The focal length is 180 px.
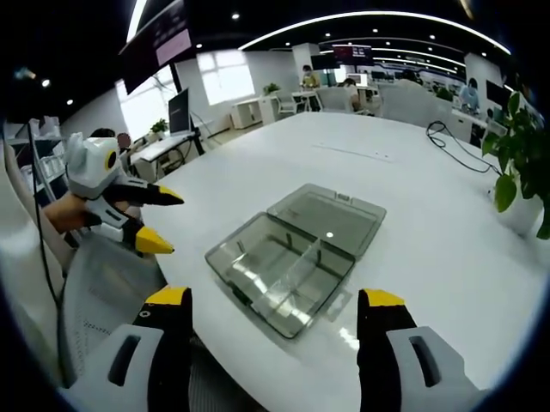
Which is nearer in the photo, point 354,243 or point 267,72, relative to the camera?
point 354,243

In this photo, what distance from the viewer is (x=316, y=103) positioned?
3.157 m

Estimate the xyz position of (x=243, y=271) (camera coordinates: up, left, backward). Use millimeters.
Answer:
(-92, 48, -257)

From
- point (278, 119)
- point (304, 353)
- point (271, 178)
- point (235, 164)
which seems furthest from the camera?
point (278, 119)

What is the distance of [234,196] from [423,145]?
0.701 meters

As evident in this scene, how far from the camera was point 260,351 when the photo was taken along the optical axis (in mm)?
161

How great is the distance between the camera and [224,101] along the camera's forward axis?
13.849ft

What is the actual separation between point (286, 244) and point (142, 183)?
9.99 inches

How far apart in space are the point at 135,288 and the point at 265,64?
6262mm

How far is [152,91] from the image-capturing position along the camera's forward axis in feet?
9.561

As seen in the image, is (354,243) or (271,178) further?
(271,178)

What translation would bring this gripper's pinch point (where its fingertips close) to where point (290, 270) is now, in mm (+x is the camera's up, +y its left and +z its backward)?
(-5, -13, -65)

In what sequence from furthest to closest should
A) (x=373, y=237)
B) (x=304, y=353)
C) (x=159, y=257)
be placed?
(x=159, y=257)
(x=373, y=237)
(x=304, y=353)

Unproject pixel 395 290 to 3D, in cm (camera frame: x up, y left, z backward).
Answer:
(-10.4, -15.5, -18.0)

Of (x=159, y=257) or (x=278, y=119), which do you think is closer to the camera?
(x=159, y=257)

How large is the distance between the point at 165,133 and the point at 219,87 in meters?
2.574

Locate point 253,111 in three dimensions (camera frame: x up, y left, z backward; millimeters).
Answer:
(2607, 571, -4262)

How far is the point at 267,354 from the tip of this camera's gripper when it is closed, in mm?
107

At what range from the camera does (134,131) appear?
303.1cm

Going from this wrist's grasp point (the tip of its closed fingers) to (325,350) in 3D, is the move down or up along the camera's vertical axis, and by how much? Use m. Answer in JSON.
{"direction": "down", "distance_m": 0.092}

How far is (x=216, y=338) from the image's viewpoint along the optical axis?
17.9cm

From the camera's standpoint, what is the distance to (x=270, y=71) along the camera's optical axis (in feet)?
14.887

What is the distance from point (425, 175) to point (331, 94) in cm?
194.8

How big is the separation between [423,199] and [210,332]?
446 mm

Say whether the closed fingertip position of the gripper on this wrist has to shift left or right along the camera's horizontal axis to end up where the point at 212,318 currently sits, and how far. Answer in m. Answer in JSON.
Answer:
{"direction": "left", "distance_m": 0.089}

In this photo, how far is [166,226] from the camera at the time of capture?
0.392 meters

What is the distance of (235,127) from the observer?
4.531 m
